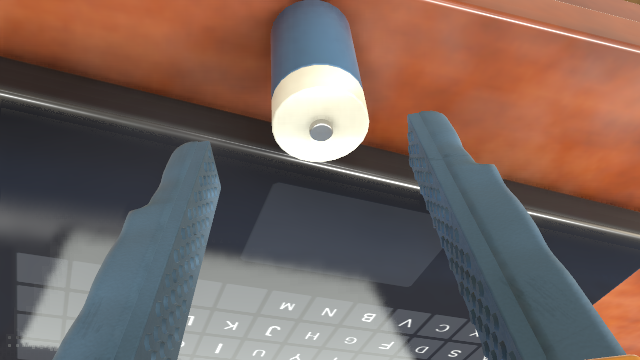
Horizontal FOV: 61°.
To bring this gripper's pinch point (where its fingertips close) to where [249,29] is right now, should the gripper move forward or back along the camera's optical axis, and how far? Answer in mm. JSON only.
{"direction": "forward", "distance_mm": 53}

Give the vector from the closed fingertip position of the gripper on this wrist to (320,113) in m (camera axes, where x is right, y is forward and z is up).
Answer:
(0.003, 0.013, 0.013)

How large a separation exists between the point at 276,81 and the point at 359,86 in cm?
2.9

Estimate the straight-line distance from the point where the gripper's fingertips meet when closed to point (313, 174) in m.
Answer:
0.081

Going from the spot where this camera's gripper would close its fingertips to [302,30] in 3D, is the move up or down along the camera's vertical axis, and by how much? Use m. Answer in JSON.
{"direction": "up", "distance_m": 0.045}

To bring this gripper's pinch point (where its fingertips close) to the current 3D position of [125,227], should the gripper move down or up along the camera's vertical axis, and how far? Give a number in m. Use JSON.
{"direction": "down", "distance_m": 0.019}

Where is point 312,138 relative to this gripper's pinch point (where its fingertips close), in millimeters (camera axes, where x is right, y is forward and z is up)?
(0, 16, 5)

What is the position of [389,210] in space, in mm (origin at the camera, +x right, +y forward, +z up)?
(34, 270, -15)

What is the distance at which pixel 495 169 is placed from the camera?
126 millimetres

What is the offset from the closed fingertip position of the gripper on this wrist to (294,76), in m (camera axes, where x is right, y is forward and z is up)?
(-0.006, 0.013, 0.025)

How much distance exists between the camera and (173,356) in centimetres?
10.8

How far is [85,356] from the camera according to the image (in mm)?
89

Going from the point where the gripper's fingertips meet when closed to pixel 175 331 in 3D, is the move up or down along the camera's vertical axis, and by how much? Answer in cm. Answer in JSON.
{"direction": "down", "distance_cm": 3.9}

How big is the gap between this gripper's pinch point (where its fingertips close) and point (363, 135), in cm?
2.8

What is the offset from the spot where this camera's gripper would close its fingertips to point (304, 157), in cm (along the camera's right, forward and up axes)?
(-0.3, 2.6, -0.1)

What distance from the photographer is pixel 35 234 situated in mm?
264

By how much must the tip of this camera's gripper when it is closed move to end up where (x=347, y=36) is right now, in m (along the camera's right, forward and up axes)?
(0.013, 0.038, 0.045)

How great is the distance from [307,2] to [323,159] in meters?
0.063

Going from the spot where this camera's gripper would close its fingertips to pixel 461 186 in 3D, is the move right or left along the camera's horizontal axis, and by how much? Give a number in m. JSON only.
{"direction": "right", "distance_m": 0.034}

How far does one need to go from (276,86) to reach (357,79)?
0.091 feet
